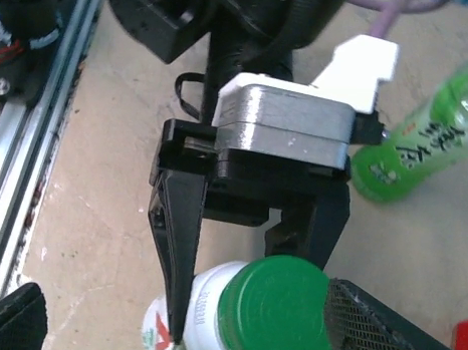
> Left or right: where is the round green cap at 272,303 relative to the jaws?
Right.
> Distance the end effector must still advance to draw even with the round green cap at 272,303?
Around 2.3 cm to go.
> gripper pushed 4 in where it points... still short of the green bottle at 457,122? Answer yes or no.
yes
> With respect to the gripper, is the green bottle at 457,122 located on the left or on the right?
Right, I think.
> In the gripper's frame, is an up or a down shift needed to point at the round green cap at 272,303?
Go down.
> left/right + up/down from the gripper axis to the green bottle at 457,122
Go 21.3 cm right and 3.7 cm down.
